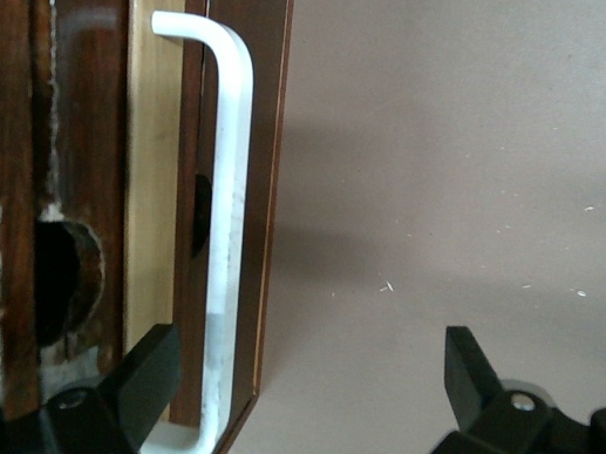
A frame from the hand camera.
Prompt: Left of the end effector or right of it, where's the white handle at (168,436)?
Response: left

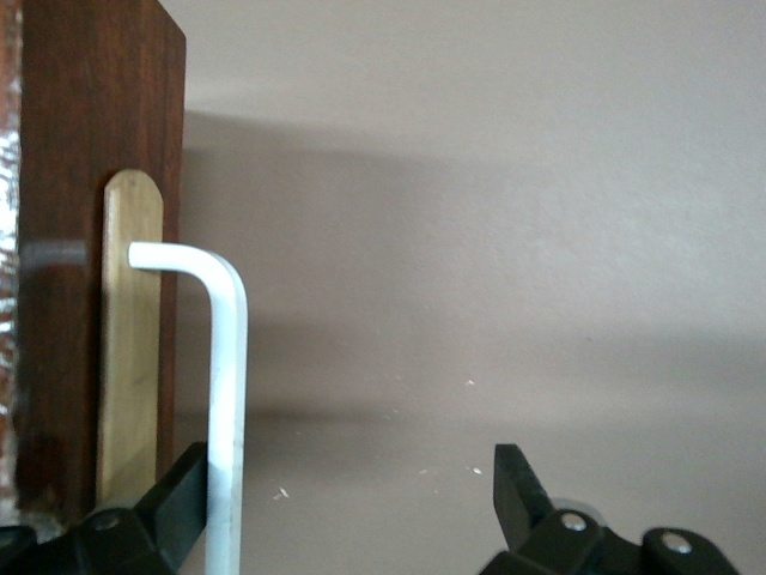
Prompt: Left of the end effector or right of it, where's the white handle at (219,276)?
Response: left

